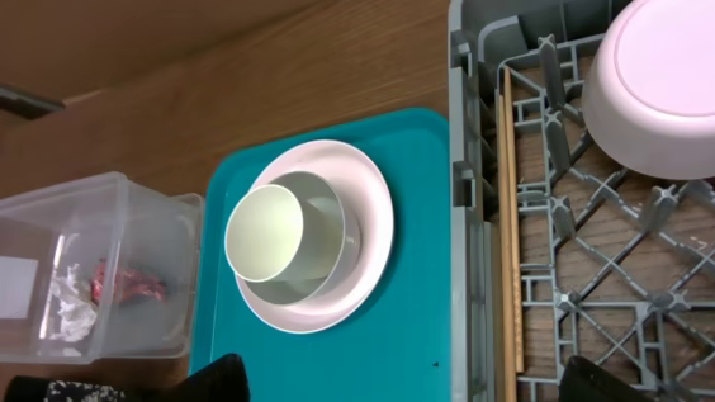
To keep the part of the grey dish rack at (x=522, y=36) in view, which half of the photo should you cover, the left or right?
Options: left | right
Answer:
left
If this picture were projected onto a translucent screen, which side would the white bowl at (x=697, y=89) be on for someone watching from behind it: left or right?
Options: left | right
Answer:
left
